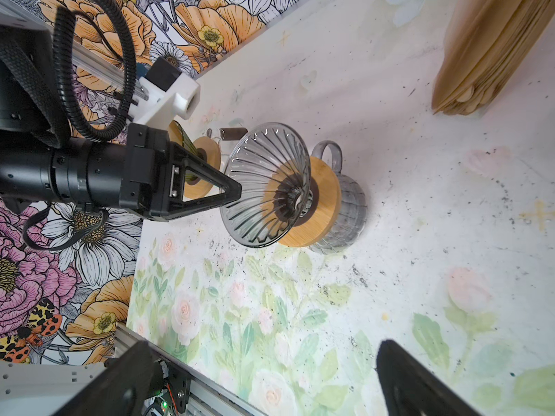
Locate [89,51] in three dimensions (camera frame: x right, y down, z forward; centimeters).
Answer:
(-55.9, -43.5, 68.3)

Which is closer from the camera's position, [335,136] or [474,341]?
[474,341]

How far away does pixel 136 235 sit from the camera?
0.78 meters

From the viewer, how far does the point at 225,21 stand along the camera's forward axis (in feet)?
1.91

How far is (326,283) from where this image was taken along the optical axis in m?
0.34

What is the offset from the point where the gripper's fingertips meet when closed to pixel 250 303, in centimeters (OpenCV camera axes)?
(-4.3, 10.7, 32.0)

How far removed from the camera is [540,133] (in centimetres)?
24.9

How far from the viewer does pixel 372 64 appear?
37.4 centimetres

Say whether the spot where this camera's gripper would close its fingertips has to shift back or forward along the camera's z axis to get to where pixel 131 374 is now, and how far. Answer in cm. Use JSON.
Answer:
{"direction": "back", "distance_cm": 1.8}

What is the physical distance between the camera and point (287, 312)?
36.5 centimetres

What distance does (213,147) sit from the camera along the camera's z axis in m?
0.37

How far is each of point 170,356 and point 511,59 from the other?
70.4 cm

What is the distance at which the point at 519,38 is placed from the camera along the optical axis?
221mm

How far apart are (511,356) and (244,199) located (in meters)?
0.29

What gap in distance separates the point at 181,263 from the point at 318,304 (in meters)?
0.37

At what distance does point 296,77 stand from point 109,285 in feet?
2.51

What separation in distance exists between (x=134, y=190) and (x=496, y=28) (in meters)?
0.34

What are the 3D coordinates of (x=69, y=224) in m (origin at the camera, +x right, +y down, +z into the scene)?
(-0.597, 0.043, 0.632)

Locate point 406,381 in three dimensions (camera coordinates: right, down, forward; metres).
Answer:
(0.041, 0.052, 0.074)

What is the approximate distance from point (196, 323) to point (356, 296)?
0.35 metres

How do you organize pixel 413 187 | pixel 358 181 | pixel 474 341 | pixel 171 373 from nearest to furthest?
pixel 474 341
pixel 413 187
pixel 358 181
pixel 171 373

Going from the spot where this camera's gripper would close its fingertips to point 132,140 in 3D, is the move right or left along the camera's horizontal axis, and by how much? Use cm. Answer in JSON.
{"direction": "left", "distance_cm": 11.0}

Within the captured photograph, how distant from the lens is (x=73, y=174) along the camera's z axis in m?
0.18

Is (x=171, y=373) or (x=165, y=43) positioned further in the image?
(x=165, y=43)

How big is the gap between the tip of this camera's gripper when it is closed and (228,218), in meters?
0.17

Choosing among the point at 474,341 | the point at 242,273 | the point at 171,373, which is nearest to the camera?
the point at 474,341

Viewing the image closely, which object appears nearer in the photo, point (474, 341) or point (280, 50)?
point (474, 341)
